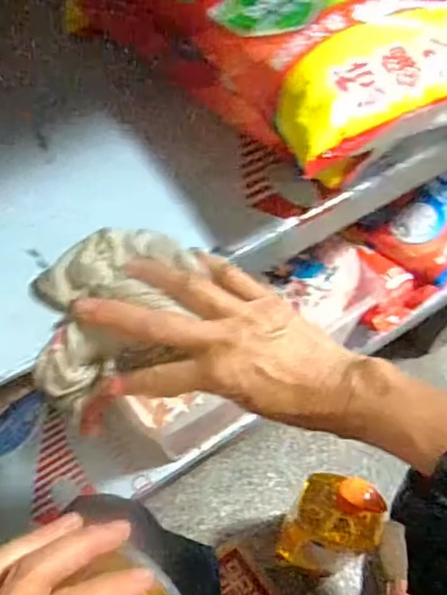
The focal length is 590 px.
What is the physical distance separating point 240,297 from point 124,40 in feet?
1.000

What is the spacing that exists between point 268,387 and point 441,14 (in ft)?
0.906

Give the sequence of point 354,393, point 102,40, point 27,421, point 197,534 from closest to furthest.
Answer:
point 354,393
point 102,40
point 27,421
point 197,534

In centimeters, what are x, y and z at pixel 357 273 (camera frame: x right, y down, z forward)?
(14.1, -2.2, 63.7)

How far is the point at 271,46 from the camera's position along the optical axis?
40.4 centimetres

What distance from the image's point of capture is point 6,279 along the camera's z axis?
408mm

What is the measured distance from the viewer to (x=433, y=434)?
0.316 meters

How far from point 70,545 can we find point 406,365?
0.908 meters

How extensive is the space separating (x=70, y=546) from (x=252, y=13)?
35.5cm

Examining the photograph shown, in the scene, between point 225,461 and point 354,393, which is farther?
point 225,461

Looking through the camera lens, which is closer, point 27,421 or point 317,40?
point 317,40

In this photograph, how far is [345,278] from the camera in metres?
0.628

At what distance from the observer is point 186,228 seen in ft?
1.404

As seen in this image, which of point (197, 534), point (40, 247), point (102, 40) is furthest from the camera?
point (197, 534)

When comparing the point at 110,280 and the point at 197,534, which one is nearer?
the point at 110,280

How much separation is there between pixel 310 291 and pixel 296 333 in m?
0.257

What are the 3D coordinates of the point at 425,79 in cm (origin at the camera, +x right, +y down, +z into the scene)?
(12.9, -13.7, 40.4)

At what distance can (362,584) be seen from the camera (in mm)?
812

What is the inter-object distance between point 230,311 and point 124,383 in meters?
0.079

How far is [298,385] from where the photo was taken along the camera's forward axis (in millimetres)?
348

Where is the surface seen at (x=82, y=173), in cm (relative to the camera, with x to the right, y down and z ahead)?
(-10.8, -9.2, 47.5)

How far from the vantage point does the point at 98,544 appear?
253 millimetres

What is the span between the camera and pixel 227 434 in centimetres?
66.5
